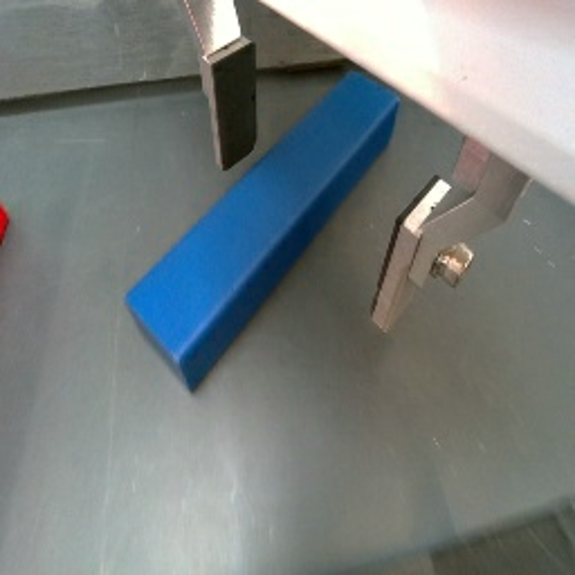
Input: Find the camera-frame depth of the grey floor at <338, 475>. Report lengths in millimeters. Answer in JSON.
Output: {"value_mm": 120}
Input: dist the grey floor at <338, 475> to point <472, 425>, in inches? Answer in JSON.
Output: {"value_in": 2.0}
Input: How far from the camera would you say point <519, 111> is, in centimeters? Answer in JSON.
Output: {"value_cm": 5.8}
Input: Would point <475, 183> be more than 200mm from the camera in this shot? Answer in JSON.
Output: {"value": false}
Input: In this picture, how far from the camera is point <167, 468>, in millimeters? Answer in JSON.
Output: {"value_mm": 122}
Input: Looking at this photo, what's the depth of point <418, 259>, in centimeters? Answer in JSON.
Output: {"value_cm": 11.0}
